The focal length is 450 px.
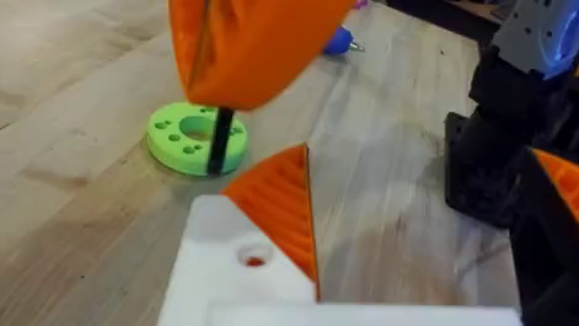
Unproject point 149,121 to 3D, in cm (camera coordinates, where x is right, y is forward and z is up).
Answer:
(-12.0, 39.2, 3.6)

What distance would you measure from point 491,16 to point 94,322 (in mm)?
1724

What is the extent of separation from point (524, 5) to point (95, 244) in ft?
1.296

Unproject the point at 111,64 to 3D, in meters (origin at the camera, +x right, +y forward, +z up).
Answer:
(-0.187, 0.479, 0.104)

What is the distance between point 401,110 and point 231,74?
507mm

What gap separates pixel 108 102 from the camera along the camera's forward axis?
42.9 centimetres

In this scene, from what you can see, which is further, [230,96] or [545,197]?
[545,197]

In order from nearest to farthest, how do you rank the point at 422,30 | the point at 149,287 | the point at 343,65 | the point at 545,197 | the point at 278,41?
the point at 278,41 < the point at 545,197 < the point at 149,287 < the point at 343,65 < the point at 422,30

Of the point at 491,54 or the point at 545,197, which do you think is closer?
the point at 545,197

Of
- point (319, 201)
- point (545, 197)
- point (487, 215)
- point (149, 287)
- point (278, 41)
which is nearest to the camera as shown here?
point (278, 41)

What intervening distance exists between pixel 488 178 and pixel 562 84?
11.9cm

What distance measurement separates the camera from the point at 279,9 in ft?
0.310

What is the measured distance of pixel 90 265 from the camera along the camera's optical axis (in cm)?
29.6

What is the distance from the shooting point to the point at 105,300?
0.281 meters

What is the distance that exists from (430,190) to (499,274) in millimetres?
107

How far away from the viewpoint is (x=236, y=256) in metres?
0.114

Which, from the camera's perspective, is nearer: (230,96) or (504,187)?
(230,96)

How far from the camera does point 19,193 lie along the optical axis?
0.324 metres

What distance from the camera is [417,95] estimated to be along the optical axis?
2.071 ft

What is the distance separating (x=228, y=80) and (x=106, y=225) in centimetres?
25.2

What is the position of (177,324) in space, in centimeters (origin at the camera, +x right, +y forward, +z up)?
(-2.3, 9.7, -3.4)

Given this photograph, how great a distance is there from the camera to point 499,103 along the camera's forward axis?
1.399ft

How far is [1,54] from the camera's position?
1.446ft
